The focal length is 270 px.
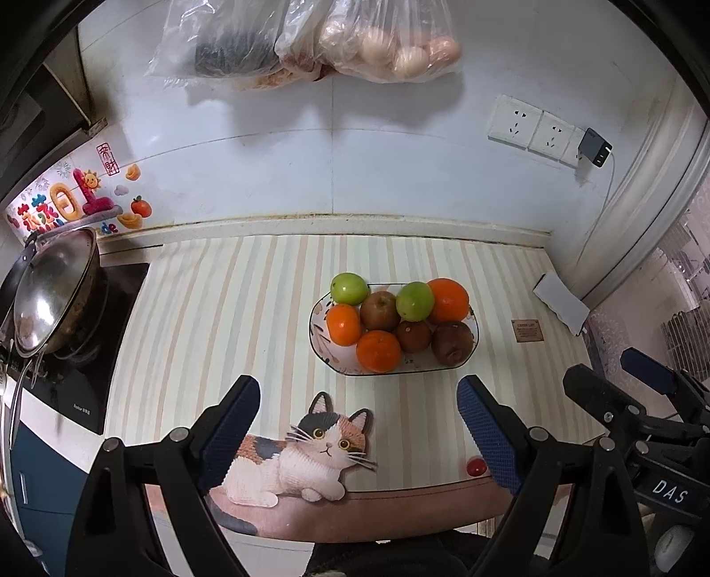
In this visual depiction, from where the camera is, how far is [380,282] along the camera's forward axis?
50.6 centimetres

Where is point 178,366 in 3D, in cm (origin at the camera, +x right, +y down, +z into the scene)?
(-31.1, 11.5, 39.0)

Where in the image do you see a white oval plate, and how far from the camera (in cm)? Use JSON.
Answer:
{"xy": [325, 355], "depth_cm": 39.8}

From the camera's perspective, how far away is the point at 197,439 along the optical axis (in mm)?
67

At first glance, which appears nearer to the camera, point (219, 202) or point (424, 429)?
point (424, 429)

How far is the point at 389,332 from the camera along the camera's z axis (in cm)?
41.2

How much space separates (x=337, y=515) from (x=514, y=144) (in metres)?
0.669

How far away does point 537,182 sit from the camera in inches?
17.45

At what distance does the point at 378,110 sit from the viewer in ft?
1.142

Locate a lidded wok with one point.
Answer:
(49,291)

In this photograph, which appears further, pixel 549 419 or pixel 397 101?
pixel 549 419

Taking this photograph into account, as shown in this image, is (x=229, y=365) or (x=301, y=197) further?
(x=301, y=197)

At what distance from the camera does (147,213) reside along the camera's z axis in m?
0.469

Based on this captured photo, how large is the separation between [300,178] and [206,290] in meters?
0.281

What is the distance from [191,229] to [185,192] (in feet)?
0.316

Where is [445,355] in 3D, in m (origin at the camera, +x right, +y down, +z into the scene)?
(0.130, 0.080, 0.378)

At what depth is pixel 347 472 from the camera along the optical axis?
0.327m

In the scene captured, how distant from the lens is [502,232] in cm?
56.4

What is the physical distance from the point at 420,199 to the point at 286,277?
30.5 centimetres
